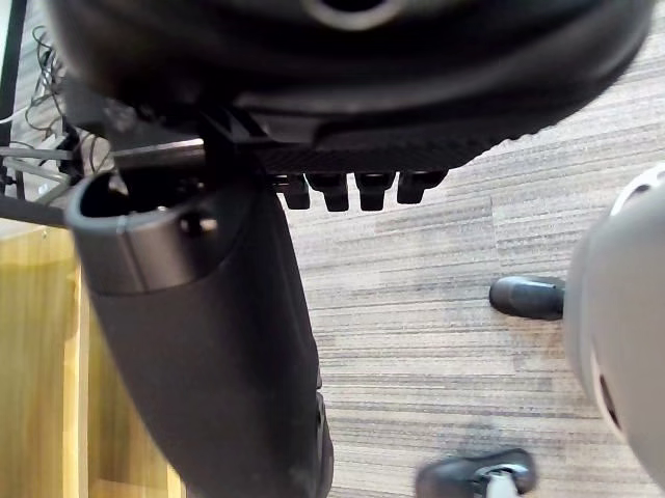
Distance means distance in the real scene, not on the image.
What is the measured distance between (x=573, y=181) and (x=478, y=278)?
0.701 feet

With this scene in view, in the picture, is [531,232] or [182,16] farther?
[531,232]

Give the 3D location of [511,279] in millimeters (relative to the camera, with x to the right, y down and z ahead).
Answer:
(278, 42, 509)

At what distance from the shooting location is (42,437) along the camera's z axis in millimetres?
417

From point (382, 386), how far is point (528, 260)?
1.083ft

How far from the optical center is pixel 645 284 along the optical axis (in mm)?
198

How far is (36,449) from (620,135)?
0.979 meters

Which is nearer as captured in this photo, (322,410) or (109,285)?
(109,285)

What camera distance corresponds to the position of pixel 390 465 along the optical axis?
54.9cm

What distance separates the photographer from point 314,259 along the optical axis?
640 millimetres

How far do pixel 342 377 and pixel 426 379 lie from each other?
0.510 feet

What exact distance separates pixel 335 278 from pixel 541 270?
35.5 centimetres

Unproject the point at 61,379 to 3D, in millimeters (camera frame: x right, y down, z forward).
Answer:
(-393, 177, 431)

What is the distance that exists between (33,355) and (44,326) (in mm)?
41

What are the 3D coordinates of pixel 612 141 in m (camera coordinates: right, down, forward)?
(0.430, -0.178, 0.490)

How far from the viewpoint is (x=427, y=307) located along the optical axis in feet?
1.825

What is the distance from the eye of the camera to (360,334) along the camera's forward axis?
1.941ft

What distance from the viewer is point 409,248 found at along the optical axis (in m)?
0.577

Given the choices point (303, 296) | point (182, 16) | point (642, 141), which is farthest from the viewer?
point (642, 141)

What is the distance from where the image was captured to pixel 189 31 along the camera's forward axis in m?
0.036

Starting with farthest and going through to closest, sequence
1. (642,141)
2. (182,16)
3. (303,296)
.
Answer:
(642,141) → (303,296) → (182,16)

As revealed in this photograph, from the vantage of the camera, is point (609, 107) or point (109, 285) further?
point (609, 107)

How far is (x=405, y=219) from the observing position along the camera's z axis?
586mm
